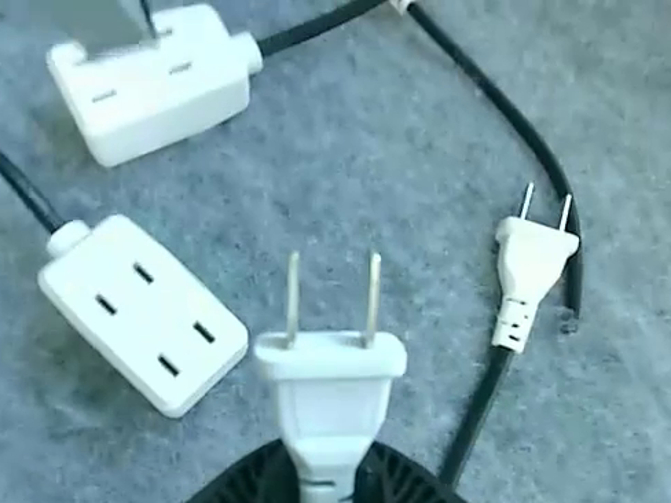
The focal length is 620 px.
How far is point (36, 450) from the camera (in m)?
0.16
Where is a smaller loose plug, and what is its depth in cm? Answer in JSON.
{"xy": [530, 260], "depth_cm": 18.7}
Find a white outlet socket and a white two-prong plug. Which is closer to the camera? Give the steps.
White outlet socket: at (147, 314), depth ~ 15.7 cm
White two-prong plug: at (327, 378), depth ~ 10.6 cm
Depths: 10.6 < 15.7
Closer to the camera: white two-prong plug
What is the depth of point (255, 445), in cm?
17.2
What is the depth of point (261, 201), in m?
0.19
